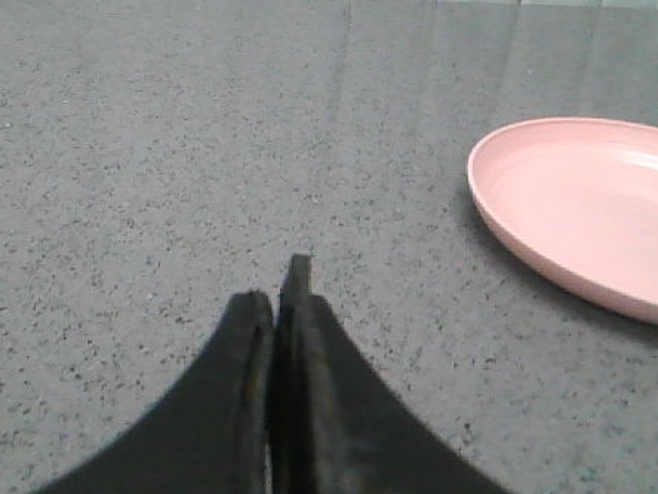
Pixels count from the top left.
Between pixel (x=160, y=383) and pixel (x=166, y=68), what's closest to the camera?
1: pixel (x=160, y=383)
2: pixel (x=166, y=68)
1
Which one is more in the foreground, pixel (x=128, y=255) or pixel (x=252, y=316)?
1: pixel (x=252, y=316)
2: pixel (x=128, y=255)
1
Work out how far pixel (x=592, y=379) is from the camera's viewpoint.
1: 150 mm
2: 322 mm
2
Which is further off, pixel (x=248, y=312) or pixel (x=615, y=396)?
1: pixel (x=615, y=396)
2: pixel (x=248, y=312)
1
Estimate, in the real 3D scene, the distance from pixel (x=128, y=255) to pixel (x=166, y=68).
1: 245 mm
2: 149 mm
1
